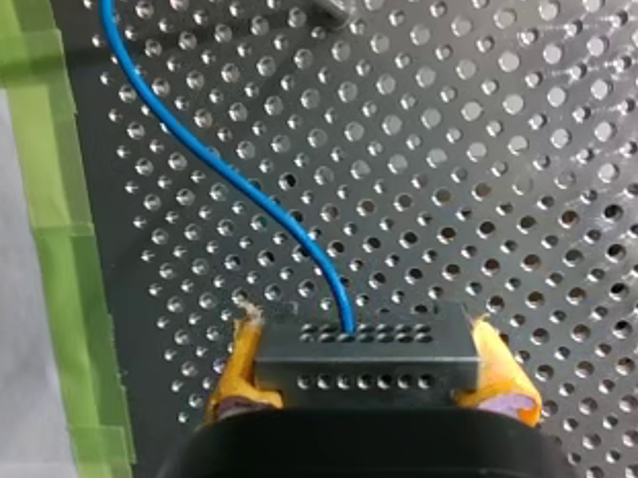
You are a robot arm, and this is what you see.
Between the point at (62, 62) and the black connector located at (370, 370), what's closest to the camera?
Should be the black connector located at (370, 370).
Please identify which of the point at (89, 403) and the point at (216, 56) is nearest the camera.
The point at (216, 56), it seems.
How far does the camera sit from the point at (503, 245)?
31.5 centimeters.
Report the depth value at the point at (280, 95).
Roughly 32.6 centimeters.
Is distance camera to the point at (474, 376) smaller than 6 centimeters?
nope
